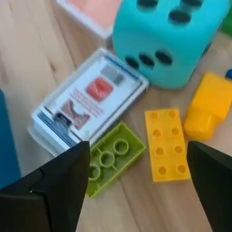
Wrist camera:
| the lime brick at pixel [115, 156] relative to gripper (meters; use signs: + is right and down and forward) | -0.016, +0.043, +0.067 |
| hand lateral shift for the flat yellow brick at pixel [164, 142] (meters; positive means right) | +0.027 |
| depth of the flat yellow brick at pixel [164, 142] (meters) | 0.190 |
